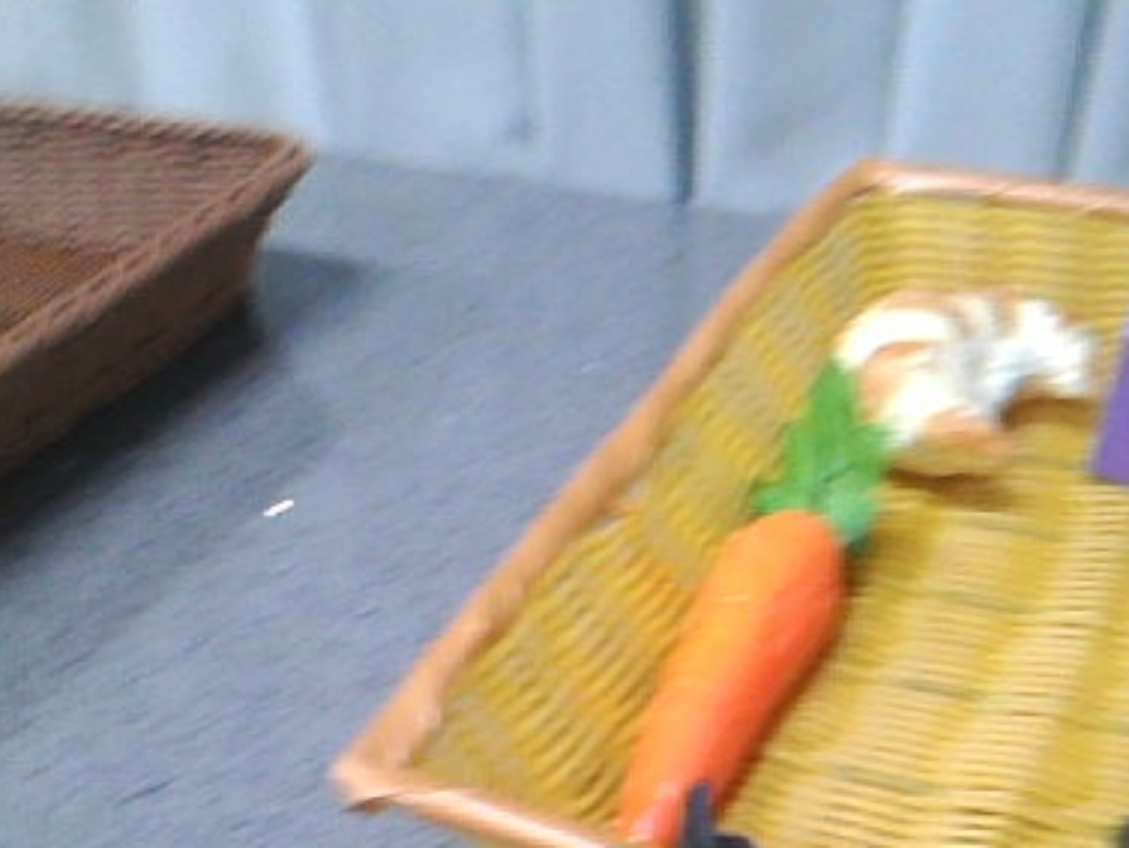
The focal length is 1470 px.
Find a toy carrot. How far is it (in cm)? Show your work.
Pixel: (762, 618)
Edge pixels: (701, 584), (823, 655)
Span in pixels = √((823 - 701)² + (655 - 584)²) = 141 px
Actual span ≈ 4.1 cm
Depth = focal length · actual span / span in pixels = 1470 · 4.1 / 141 = 42.7 cm
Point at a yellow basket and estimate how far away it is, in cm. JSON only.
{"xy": [1076, 651], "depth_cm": 45.3}
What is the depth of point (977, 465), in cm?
50.2
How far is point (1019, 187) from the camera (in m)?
0.578
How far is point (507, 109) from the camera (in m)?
0.804
